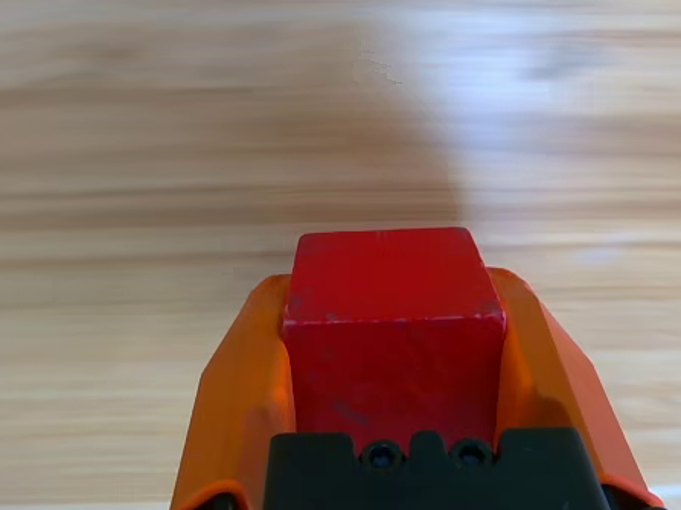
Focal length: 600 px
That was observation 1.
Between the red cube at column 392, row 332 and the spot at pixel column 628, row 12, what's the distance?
9.3 centimeters
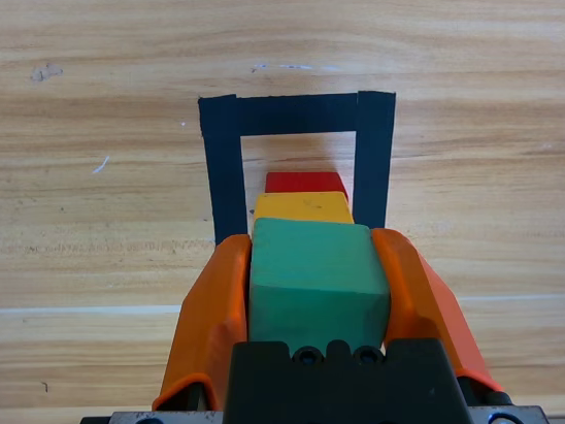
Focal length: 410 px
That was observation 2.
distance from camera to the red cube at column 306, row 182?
21.7 centimeters
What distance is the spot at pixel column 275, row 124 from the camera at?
21.9 centimeters
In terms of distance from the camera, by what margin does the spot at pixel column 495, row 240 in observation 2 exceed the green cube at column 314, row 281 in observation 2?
13.4 centimeters
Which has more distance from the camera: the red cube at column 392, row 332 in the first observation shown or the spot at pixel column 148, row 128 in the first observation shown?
the spot at pixel column 148, row 128 in the first observation shown
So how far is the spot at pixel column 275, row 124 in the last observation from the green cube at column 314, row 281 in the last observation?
12.6 centimeters
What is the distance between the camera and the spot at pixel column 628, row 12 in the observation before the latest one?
13.5 centimeters
